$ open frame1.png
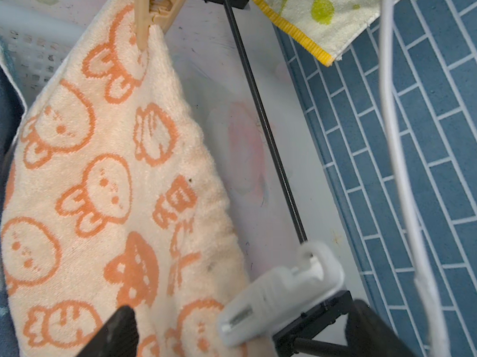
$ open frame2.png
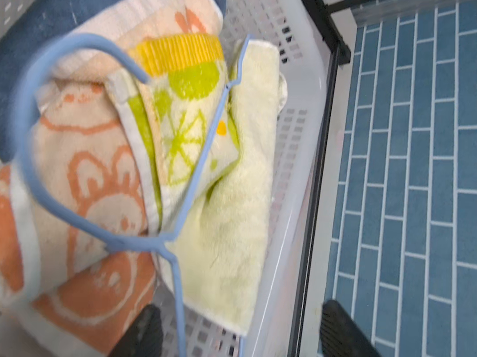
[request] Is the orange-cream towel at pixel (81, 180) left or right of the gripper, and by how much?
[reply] Looks like 7.9 cm left.
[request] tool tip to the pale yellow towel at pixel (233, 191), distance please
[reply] Around 14.5 cm, I'd say.
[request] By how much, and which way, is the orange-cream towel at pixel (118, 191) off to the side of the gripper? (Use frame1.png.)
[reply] About 8.8 cm left, I think.
